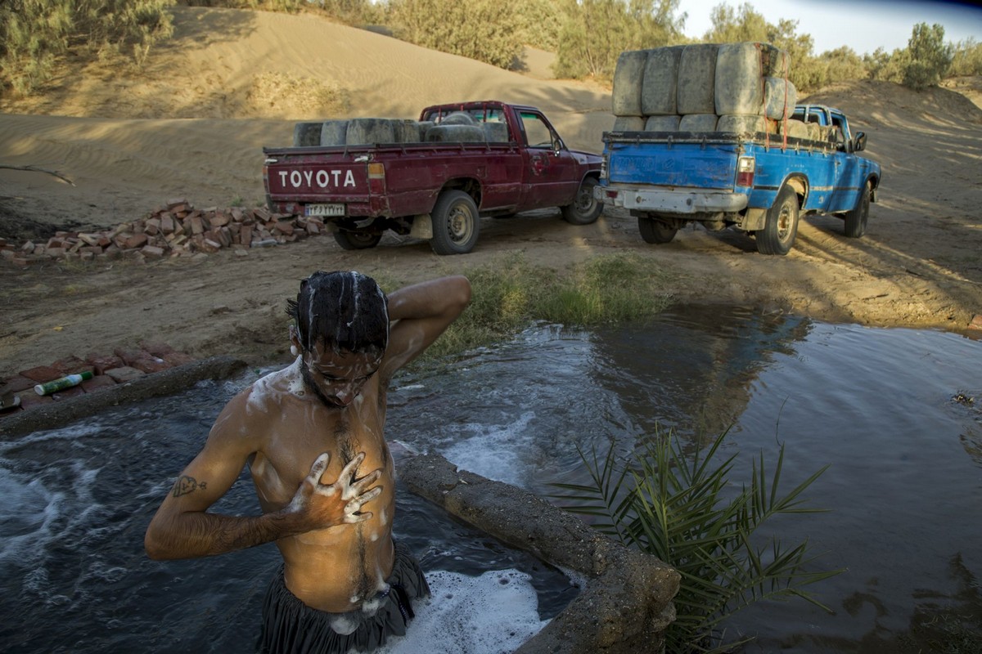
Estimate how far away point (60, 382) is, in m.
4.840
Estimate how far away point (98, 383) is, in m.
4.977
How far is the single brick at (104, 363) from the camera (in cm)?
536.7
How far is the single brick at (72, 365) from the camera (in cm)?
524.2
